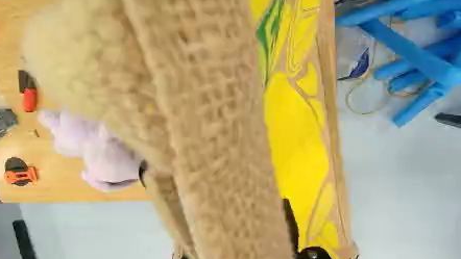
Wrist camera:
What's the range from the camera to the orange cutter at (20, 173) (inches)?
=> Around 29.3 inches.
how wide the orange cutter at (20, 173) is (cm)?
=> Around 10.3 centimetres.
